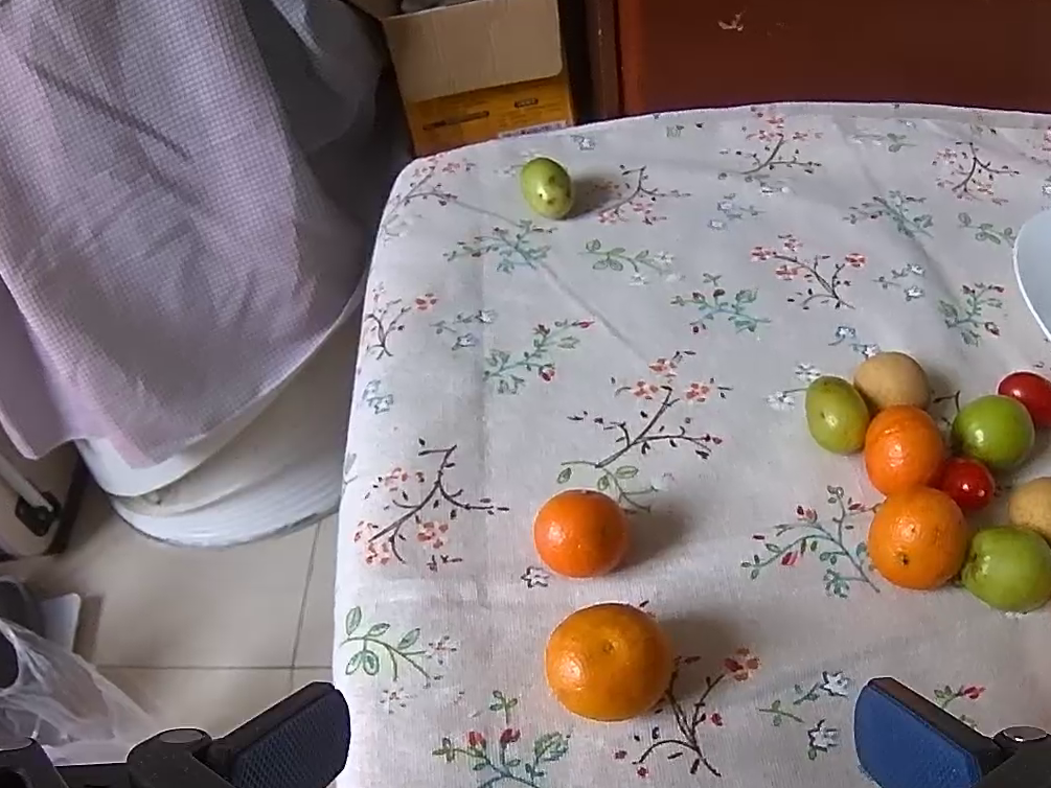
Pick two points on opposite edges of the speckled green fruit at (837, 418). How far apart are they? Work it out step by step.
Actual size ≈ 2.8 cm
Endpoints: (837, 376), (837, 452)
Size in pixels = 452 - 376 = 76 px
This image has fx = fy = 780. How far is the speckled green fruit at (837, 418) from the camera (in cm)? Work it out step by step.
Depth = focal length × actual size / size in pixels = 780 × 2.8 / 76 = 28.7 cm
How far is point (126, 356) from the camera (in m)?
0.475
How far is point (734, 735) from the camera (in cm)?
21.7
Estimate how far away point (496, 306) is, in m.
0.340
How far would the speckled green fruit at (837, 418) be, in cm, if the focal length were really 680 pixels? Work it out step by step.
Depth = focal length × actual size / size in pixels = 680 × 2.8 / 76 = 25.1 cm
